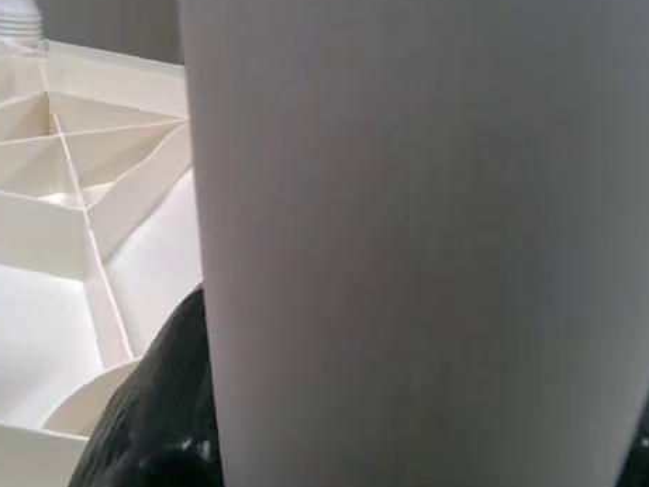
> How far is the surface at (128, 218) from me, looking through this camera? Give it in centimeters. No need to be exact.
32cm
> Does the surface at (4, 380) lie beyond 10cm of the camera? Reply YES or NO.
YES
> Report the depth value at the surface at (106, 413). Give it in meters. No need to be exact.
0.06m
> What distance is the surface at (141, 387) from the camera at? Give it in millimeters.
63mm
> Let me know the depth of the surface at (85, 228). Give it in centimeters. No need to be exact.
28cm
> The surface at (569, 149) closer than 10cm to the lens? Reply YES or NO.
YES
